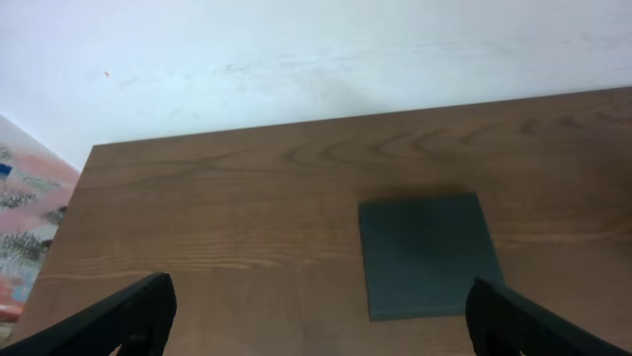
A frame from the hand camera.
Let me know whether the surface at (x=61, y=304) is farther from the camera than 100 centimetres. Return JSON.
Answer: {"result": false}
Let me know whether the surface at (x=83, y=245) is farther from the camera than 30 centimetres. Return JSON.
Answer: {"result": true}
Let me know whether the surface at (x=163, y=312) is farther from the camera than 20 centimetres. Return JSON.
Answer: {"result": false}
Let me know whether the surface at (x=433, y=17) is farther from the camera than 40 centimetres. Return JSON.
Answer: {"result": true}
Let me know whether the surface at (x=188, y=33) is farther from the camera than 30 centimetres. Return JSON.
Answer: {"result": true}
Let me know whether the surface at (x=346, y=113) is farther from the camera than 60 centimetres. Return JSON.
Answer: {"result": true}
How far from the camera would you say the surface at (x=383, y=162) is (cm)? Return JSON.
Answer: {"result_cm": 70.0}
